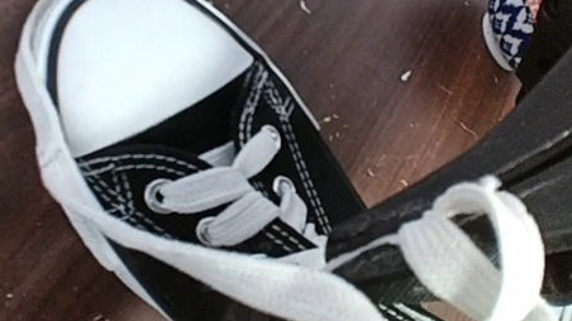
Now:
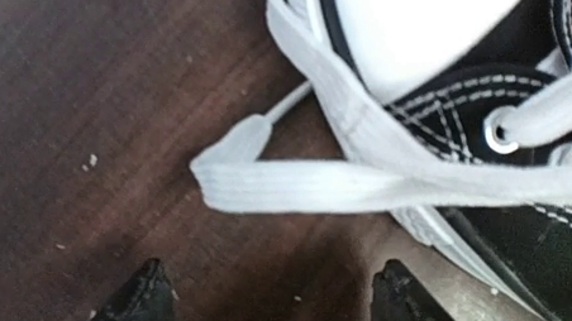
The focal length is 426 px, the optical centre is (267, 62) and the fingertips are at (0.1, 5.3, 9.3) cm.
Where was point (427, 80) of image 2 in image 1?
[108, 145]
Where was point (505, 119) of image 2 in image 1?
[163, 188]
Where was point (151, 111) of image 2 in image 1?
out of view
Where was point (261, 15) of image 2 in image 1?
[13, 56]
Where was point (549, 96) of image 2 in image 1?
[200, 179]
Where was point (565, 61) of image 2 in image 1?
[233, 152]
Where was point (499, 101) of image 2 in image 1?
[160, 174]
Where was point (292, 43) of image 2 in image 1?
[26, 85]
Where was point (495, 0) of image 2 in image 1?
[184, 93]
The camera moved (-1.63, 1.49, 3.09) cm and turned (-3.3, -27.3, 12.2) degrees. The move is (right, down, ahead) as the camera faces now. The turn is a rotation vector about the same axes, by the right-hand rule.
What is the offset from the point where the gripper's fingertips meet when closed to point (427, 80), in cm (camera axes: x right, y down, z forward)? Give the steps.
Same point in image 1: (108, 145)
Lens distortion: too large to triangulate
Depth ≈ 8.4 cm
Right of the camera = (x - centre x) · depth / focal length = (427 - 267) · 8.4 / 426 = 3.2 cm
Down from the camera = (y - centre y) · depth / focal length = (80 - 62) · 8.4 / 426 = 0.4 cm
From the fingertips = (right, down, depth) - fingertips = (3.2, 0.4, 8.4) - (0.1, 5.3, 9.3) = (3.1, -4.9, -0.9) cm
If I closed now, would that point be between the fingertips? no
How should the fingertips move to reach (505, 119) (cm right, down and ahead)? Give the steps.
Same point in image 1: (163, 188)
Lens distortion: too large to triangulate
Depth ≈ 7.7 cm
Right of the camera ≈ 4.8 cm
Down from the camera ≈ 1.2 cm
From the fingertips = (right, down, depth) - fingertips = (4.8, 1.2, 7.7) - (0.1, 5.3, 9.3) = (4.7, -4.1, -1.6) cm
If I closed now, would that point be between the fingertips? no
